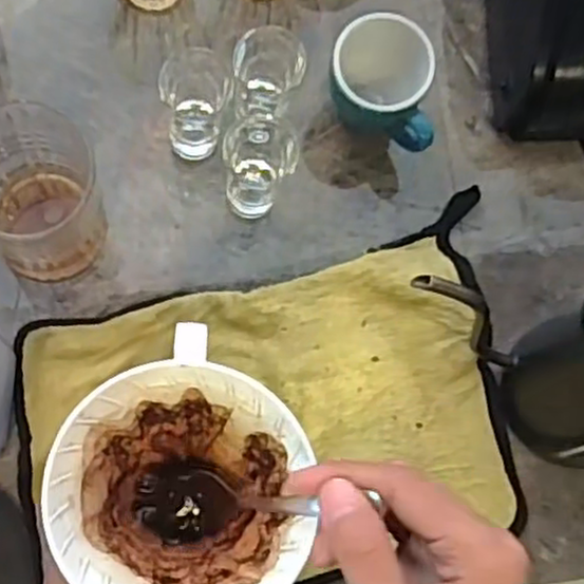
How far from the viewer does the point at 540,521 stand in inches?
20.21

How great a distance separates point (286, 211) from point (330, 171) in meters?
0.043

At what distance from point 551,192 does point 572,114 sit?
5.2 centimetres

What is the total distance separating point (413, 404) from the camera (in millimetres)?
516

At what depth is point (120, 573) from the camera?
1.018 feet

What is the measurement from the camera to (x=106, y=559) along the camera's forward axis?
312 mm

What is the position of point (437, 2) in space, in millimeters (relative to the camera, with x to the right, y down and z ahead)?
(99, -200, 602)

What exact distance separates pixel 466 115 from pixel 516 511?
0.905 feet

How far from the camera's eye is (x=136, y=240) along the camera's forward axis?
1.710 ft

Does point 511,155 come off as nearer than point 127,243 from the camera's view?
No

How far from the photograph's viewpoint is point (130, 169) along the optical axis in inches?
20.89

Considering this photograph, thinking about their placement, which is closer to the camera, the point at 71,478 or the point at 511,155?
the point at 71,478

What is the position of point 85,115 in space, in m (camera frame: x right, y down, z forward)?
(-0.145, -0.119, 0.540)

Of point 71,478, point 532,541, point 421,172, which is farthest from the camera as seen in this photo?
point 421,172

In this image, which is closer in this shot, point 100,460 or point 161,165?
point 100,460

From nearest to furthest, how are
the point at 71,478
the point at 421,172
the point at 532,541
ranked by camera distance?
the point at 71,478 < the point at 532,541 < the point at 421,172

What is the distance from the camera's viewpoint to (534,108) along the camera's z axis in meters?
0.540

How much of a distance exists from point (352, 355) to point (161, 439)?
0.195m

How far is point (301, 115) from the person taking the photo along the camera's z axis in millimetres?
560

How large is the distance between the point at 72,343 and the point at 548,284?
327 millimetres

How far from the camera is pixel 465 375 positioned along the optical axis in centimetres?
51.7

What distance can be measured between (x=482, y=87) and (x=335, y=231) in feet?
0.491

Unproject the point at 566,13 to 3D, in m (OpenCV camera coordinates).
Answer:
(0.161, -0.162, 0.516)
